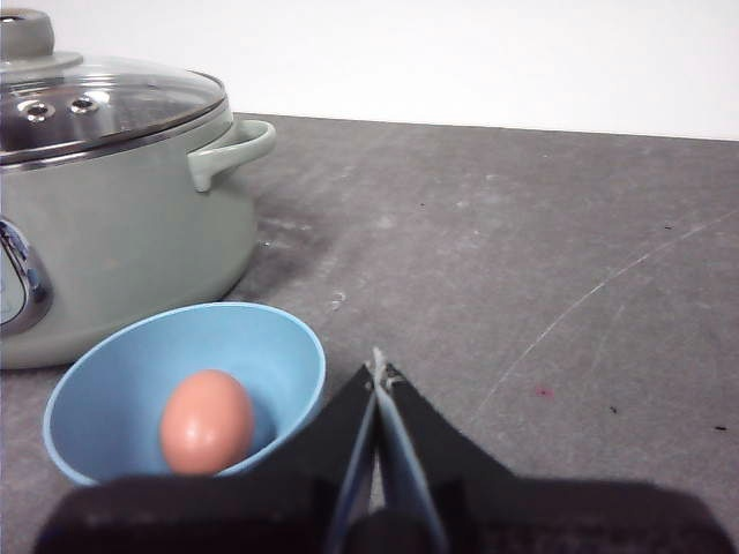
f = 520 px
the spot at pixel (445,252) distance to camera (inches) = 18
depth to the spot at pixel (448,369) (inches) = 13
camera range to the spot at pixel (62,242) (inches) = 11
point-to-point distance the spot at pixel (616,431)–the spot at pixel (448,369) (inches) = 4
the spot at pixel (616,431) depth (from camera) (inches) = 11
